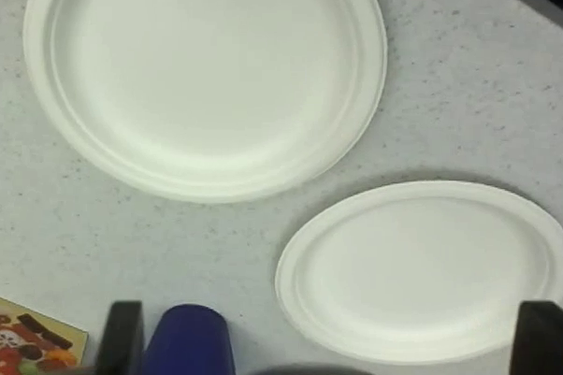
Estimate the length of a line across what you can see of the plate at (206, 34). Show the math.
True size ≈ 18.6 cm
Edge pixels: (24, 51), (385, 51)
Size in pixels = 385 - 24 = 361 px
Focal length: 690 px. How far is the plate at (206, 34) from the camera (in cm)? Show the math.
Distance from the camera = focal length × true size / size in pixels = 690 × 18.6 / 361 = 35.6 cm
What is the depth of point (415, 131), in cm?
37.2
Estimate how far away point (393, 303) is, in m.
0.475
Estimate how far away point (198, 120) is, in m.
0.383
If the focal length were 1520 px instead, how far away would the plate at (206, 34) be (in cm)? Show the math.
Distance from the camera = focal length × true size / size in pixels = 1520 × 18.6 / 361 = 78.3 cm
